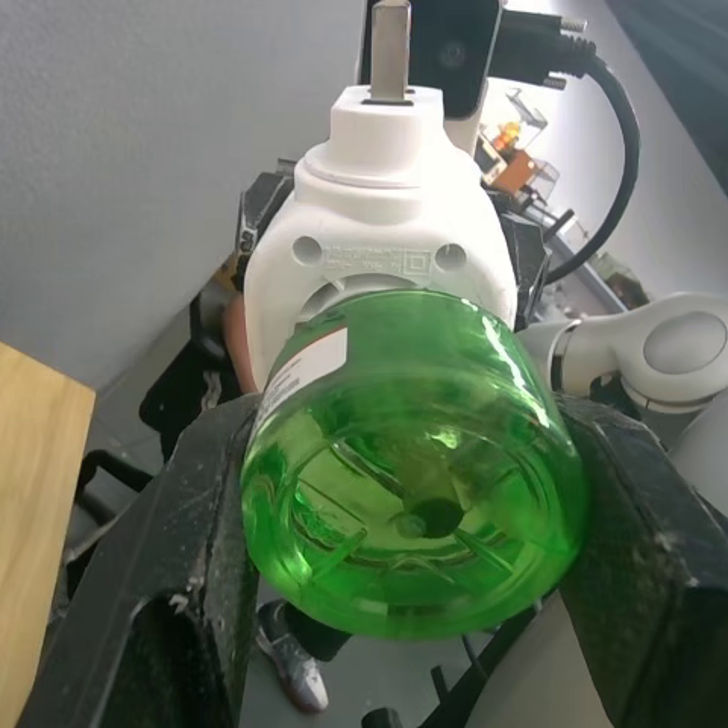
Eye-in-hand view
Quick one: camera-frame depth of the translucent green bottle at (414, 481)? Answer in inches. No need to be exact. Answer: 3 inches
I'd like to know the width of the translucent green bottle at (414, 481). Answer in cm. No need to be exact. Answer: 4 centimeters
